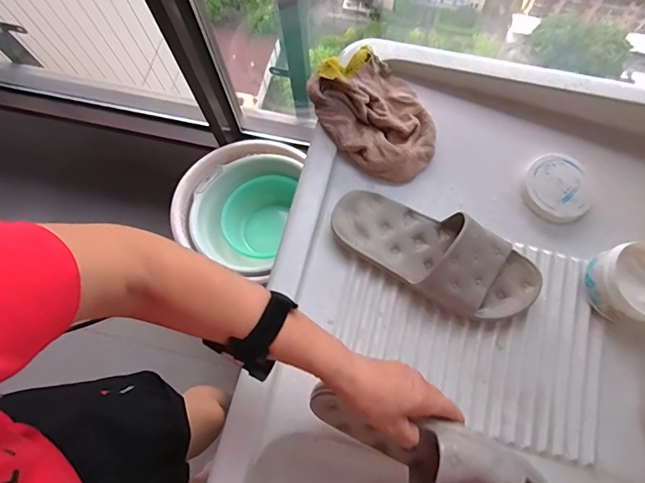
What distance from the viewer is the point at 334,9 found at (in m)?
0.854

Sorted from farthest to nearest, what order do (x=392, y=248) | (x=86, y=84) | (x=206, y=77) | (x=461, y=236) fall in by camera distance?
(x=86, y=84) → (x=206, y=77) → (x=392, y=248) → (x=461, y=236)

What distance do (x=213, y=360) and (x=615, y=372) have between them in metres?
1.029

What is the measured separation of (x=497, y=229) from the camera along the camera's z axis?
605 millimetres

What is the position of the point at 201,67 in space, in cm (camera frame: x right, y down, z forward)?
(-28.8, -41.3, 102.7)

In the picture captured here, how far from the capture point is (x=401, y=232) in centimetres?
55.5

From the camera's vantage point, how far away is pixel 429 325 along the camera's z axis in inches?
21.59

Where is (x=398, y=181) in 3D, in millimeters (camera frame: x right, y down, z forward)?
(104, -83, 594)

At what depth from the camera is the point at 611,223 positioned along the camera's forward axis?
59.3 centimetres

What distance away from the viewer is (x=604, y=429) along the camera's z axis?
52.3cm

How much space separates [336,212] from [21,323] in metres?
0.376

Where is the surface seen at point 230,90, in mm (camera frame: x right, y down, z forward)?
(-222, -366, 1050)

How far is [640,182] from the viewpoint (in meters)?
0.596

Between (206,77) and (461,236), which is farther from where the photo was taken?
(206,77)

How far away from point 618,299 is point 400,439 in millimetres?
334

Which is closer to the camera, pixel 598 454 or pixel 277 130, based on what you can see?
pixel 598 454

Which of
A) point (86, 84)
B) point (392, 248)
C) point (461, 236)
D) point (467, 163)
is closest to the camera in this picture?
point (461, 236)

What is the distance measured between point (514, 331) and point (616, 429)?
6.25 inches

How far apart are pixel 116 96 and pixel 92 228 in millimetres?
1072

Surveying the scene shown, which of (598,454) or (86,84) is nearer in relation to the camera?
(598,454)

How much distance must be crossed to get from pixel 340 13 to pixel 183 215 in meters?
0.569

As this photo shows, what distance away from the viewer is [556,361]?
1.776 ft

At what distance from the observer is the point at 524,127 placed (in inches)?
24.56
